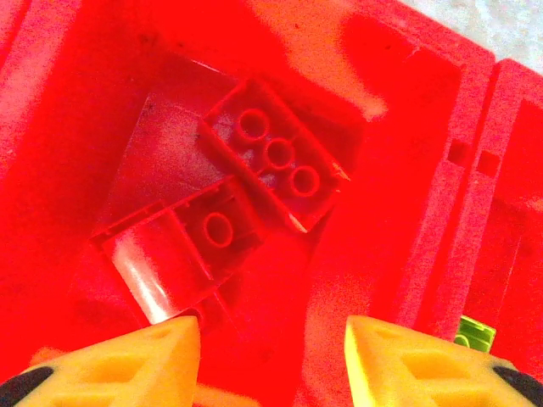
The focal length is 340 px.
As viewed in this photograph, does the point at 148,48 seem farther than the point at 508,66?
Yes

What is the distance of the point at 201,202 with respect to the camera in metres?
0.121

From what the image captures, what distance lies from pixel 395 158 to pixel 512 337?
0.137 m

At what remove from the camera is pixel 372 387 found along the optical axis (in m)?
0.072

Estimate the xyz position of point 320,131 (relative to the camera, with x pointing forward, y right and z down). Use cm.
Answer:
(16.5, 2.4, -3.8)

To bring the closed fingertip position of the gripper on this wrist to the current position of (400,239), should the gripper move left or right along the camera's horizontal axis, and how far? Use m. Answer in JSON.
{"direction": "right", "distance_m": 0.038}

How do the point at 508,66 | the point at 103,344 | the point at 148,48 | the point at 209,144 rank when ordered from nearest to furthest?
1. the point at 103,344
2. the point at 508,66
3. the point at 148,48
4. the point at 209,144

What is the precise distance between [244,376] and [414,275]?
0.103m

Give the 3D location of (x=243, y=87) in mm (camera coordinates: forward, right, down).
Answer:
(138, -11, -50)

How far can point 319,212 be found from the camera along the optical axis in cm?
14.3

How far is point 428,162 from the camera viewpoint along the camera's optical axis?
0.101 meters

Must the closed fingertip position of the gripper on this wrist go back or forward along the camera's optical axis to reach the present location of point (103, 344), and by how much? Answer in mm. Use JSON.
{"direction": "back", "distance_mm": 20}

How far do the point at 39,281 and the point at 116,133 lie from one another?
59 mm

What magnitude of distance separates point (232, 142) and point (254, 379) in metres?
0.111

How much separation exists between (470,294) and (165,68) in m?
0.197

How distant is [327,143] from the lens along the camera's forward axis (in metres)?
0.167

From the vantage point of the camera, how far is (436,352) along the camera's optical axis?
70 millimetres

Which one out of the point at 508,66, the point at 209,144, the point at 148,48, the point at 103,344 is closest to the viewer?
the point at 103,344

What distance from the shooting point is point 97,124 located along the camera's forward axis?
10.8 cm

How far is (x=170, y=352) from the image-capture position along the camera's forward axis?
70 millimetres

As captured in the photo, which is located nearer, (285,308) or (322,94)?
(322,94)

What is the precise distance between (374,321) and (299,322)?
69 mm

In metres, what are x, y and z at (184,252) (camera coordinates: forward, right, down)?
(0.108, -0.028, 0.015)

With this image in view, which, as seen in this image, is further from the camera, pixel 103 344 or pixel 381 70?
pixel 381 70

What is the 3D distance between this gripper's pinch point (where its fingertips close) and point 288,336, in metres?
0.067

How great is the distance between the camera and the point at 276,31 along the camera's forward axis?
0.361ft

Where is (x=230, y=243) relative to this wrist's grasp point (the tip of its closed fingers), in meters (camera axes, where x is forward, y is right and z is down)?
(0.032, -0.016, -0.022)
